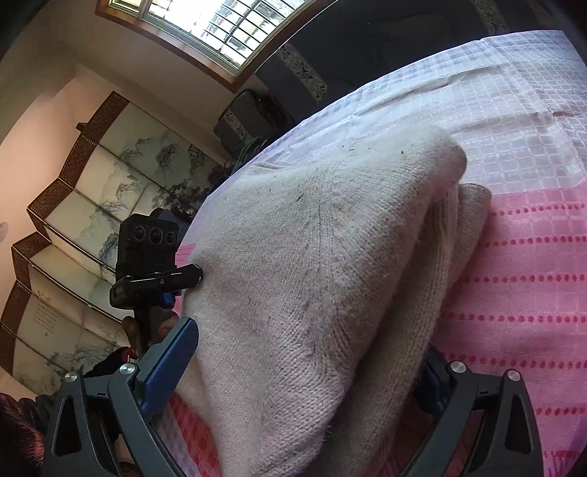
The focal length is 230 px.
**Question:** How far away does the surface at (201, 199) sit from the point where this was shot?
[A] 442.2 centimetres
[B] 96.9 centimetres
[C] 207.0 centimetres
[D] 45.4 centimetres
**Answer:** [C]

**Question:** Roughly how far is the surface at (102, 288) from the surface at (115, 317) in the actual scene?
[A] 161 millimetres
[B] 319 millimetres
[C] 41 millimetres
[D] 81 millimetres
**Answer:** [B]

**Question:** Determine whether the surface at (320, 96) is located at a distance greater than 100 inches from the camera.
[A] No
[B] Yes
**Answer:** [A]

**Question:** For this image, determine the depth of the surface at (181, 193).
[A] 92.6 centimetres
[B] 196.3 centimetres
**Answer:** [B]

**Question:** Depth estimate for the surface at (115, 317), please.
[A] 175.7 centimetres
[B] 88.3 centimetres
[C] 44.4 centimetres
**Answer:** [A]

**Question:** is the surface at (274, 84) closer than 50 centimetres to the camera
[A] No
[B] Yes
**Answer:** [A]

